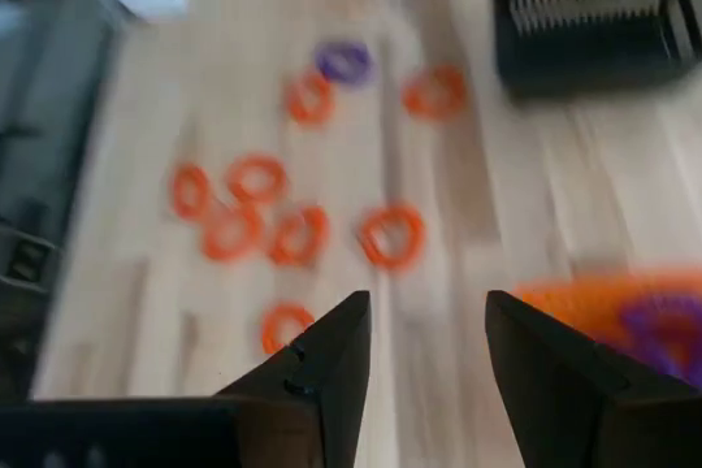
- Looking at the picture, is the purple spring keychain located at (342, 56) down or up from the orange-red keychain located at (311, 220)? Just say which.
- up
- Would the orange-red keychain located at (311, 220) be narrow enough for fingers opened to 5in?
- yes
